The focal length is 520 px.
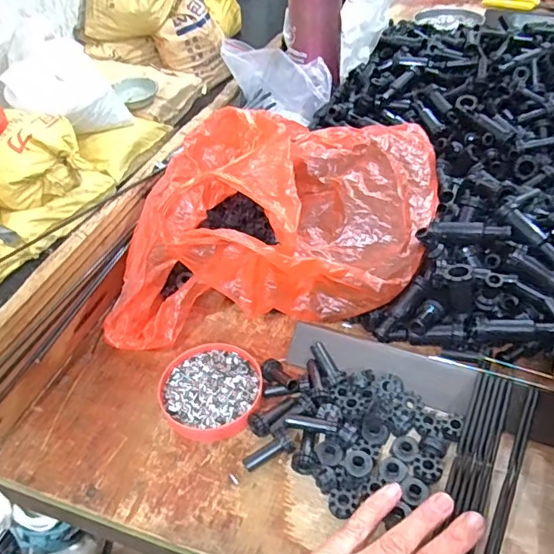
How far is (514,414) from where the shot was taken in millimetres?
376

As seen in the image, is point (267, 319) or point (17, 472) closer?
point (17, 472)

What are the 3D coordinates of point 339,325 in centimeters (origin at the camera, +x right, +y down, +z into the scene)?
(5.6, 4.4, 47.0)

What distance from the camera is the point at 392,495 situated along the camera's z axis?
0.33 meters

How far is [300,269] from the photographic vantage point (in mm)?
402

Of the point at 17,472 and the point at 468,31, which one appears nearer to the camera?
the point at 17,472

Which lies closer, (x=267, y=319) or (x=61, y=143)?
(x=267, y=319)

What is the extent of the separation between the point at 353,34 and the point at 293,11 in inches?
3.26

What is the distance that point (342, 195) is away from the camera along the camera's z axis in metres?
0.48

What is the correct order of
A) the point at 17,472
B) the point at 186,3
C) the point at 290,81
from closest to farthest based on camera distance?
the point at 17,472 → the point at 290,81 → the point at 186,3

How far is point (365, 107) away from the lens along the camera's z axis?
66.1 centimetres

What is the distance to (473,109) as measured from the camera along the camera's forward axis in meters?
0.59

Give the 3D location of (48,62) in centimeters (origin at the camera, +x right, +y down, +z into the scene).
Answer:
(-81.9, -76.9, 186.5)

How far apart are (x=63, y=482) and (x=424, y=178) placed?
0.40m

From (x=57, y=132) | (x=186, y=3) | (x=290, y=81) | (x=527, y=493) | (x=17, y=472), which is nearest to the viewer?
(x=527, y=493)

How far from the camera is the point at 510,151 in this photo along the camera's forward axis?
0.56m

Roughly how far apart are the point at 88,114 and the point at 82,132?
7.2 cm

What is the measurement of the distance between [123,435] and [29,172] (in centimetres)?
153.4

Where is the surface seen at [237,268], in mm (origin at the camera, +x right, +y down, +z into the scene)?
(-33, -7, 430)

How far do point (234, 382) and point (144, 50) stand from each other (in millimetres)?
2512

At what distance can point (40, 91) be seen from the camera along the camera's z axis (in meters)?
1.87

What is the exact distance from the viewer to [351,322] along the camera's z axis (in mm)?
470

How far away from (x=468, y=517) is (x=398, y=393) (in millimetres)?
105
